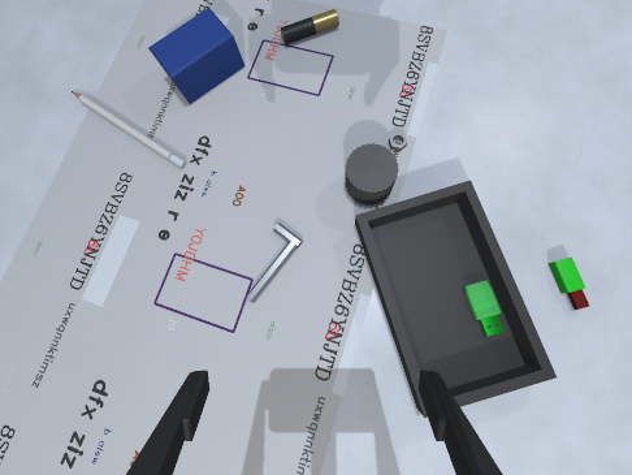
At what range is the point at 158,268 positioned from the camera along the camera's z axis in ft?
0.966

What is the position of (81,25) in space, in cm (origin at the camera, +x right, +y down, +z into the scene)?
(-22.4, -20.2, 34.8)

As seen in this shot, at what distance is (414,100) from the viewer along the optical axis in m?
0.308

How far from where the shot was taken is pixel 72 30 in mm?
348

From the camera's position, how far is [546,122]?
0.297 m

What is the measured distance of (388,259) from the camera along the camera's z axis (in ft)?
0.921

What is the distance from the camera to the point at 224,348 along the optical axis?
0.916 feet

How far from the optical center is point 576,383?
0.851 feet

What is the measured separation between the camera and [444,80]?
311mm

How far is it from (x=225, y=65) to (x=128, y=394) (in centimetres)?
26.5

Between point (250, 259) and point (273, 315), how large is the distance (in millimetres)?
46

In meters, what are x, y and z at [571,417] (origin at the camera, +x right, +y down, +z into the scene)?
(0.167, 0.117, 0.256)
